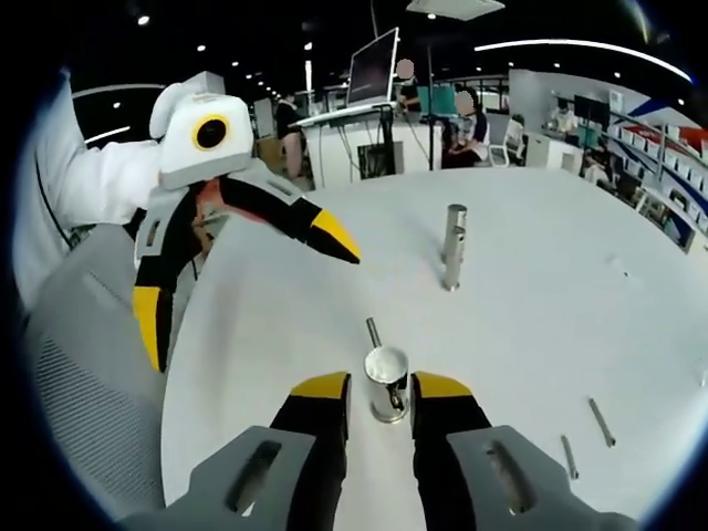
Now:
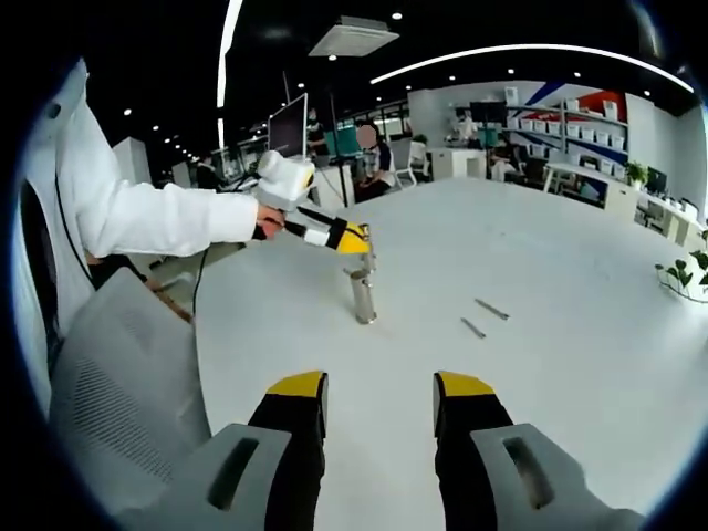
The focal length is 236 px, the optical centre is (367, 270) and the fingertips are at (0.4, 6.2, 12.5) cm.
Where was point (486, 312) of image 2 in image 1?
[596, 425]
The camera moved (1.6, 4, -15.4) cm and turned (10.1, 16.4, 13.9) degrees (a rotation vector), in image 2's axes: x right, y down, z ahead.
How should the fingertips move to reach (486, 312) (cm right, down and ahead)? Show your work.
Match in image 1: (596, 425)
Lens distortion: too large to triangulate
Depth ≈ 26.3 cm
Right of the camera ≈ 14.7 cm
Down from the camera ≈ 5.2 cm
Offset = (right, down, depth) - fingertips = (14.7, 5.2, 26.3) - (0.4, 6.2, 12.5) = (14.3, -1.0, 13.8) cm
Between the fingers? no
